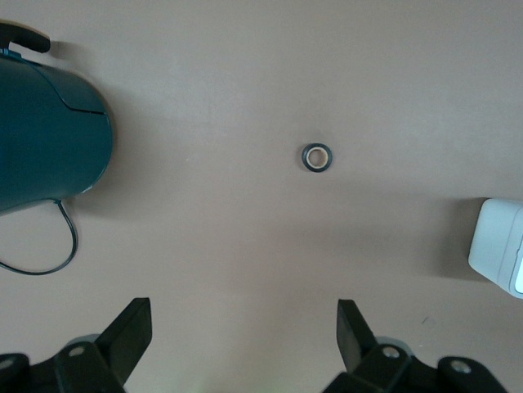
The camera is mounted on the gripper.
[request] How close are the fingertips to the small black tape roll, distance-wise? Measure in cm.
[reply] Approx. 44.8 cm.
